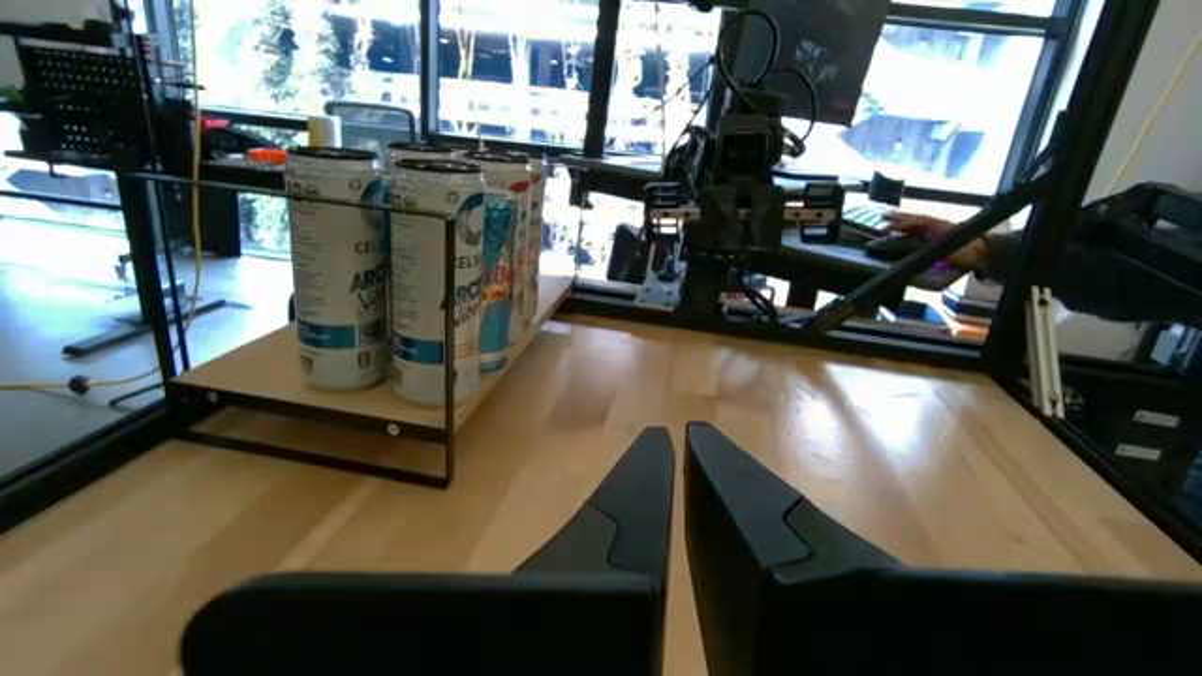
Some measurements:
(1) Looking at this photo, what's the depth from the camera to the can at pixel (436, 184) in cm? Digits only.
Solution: 34.7
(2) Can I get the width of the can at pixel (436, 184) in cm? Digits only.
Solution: 5.3
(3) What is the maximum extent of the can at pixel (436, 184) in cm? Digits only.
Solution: 15.2
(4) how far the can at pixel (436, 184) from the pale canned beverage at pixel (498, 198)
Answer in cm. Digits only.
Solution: 6.3
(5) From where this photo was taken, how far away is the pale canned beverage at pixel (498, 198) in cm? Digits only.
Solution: 40.4
